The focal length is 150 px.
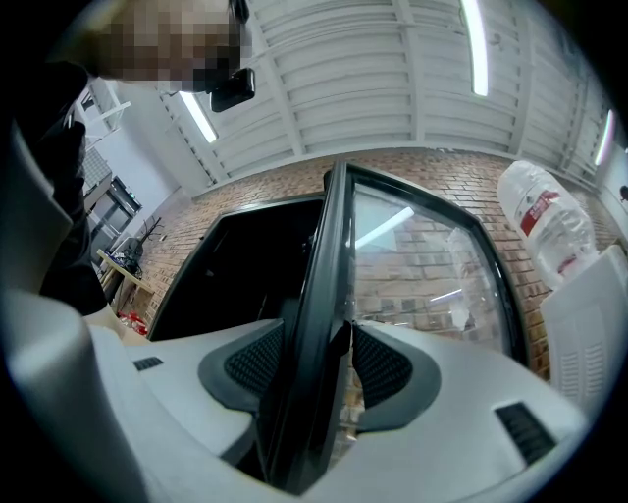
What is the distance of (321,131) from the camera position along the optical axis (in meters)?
1.562

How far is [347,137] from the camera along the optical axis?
5.111ft

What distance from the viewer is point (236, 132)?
1645mm

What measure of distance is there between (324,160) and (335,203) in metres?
1.464

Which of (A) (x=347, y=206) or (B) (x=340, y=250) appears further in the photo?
(A) (x=347, y=206)

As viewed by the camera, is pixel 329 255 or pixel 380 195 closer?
pixel 329 255

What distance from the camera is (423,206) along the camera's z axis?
0.236 metres

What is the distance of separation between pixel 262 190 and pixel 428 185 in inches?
53.14

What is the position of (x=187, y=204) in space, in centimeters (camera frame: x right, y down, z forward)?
(-222.2, -75.5, 206.7)

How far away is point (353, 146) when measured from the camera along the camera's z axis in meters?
1.422

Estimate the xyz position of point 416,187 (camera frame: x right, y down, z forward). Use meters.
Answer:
(0.188, -0.113, 0.231)

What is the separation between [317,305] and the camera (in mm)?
92

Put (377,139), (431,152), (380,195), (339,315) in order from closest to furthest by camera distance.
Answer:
1. (339,315)
2. (380,195)
3. (431,152)
4. (377,139)

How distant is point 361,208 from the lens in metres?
0.198

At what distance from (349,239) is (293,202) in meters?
0.196

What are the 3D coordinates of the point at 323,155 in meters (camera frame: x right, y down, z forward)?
(0.092, -1.002, 1.455)

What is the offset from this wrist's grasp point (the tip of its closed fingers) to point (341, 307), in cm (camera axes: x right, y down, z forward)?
(2.9, -0.4, 0.7)

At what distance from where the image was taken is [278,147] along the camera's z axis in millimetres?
1792

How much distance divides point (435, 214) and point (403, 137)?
1.915 m

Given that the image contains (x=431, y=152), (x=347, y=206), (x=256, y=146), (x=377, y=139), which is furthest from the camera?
(x=256, y=146)

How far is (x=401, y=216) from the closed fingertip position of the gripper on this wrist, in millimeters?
202

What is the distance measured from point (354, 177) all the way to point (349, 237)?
0.138 metres

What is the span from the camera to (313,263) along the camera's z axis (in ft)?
0.368

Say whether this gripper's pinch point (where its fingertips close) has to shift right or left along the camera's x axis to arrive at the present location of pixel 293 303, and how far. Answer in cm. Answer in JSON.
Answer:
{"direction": "left", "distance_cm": 6.7}

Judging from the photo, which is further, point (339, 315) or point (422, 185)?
point (422, 185)

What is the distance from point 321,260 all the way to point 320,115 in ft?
6.758
